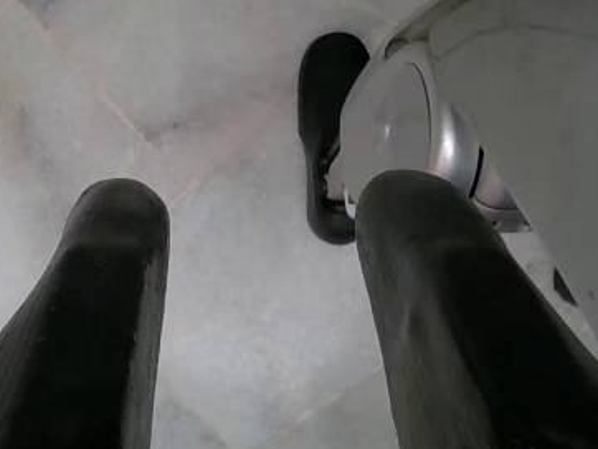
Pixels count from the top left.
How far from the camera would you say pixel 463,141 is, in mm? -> That's 235 mm.
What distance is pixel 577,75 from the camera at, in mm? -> Around 162 mm.
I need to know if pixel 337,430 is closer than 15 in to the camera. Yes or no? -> No.
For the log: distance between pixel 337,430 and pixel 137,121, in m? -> Best guess: 0.352 m.
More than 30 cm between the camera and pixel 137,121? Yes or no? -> Yes.
